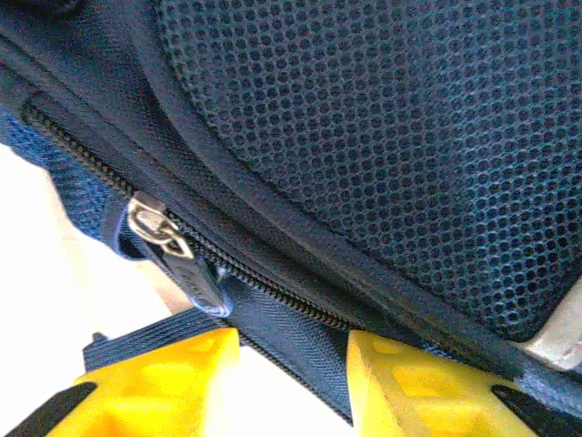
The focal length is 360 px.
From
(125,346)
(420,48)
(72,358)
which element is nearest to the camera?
(420,48)

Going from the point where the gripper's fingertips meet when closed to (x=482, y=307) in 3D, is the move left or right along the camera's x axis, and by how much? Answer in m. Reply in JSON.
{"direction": "right", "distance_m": 0.042}

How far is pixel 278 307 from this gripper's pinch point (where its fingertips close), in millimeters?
11

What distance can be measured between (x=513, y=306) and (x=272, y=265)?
0.180ft

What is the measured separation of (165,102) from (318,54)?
3.5 centimetres

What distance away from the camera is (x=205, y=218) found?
0.09 m

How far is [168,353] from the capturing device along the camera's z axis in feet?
0.25

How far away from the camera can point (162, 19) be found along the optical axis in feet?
0.24

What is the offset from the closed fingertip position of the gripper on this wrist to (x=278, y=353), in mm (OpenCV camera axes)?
(-5, 9, 18)

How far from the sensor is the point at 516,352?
0.08 meters

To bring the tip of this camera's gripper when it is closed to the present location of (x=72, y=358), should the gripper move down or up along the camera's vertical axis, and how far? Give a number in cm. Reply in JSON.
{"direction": "down", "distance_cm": 4.3}

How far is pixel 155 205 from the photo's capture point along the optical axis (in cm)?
8.9

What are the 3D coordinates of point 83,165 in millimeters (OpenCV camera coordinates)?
(-53, -14, 90)

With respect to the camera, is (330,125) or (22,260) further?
(22,260)

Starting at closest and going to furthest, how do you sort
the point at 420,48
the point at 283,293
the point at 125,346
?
the point at 420,48 < the point at 283,293 < the point at 125,346

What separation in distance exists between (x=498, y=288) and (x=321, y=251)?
0.135 ft

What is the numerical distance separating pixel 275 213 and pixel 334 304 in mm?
29

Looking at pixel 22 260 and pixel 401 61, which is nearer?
pixel 401 61

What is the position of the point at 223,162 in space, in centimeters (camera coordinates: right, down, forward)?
(-1.5, -1.2, 7.9)

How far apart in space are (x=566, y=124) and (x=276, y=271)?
0.07m

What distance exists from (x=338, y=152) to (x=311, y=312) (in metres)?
0.04

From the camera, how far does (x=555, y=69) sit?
68 millimetres

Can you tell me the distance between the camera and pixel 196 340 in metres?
0.08

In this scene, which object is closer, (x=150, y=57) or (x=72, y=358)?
(x=150, y=57)

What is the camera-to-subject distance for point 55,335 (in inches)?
7.72

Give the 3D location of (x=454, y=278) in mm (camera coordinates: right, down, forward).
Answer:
(37, 13, 80)

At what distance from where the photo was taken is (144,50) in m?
0.08
